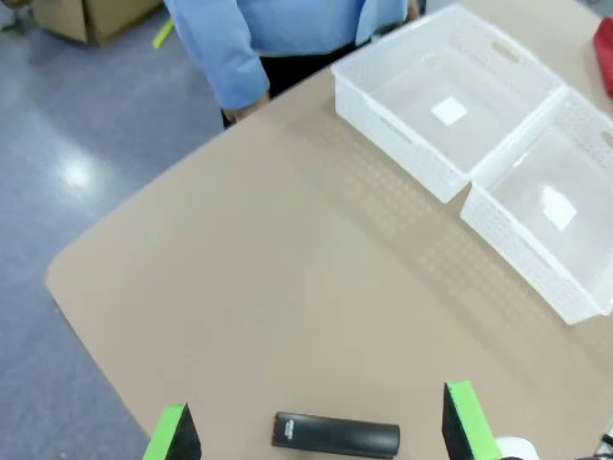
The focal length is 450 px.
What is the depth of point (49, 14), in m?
1.849
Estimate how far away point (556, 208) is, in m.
0.530
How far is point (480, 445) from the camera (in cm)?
10.8
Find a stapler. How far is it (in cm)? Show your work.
Position in the image: (335, 435)
Edge pixels: (272, 429), (399, 443)
Size in pixels = √((399 − 272)² + (443 − 429)²) = 128 px
True size ≈ 11.5 cm
Distance = focal length × true size / size in pixels = 450 × 11.5 / 128 = 40.4 cm
